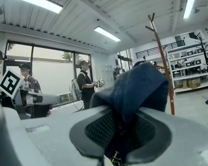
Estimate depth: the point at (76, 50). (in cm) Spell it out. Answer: Three hundred thirty-five centimetres
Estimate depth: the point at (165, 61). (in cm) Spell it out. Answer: Fifty-one centimetres
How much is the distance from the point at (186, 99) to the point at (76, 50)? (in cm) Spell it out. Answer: Four hundred sixty-seven centimetres
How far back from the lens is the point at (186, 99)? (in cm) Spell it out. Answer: One hundred sixty-eight centimetres
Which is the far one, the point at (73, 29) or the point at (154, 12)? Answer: The point at (73, 29)
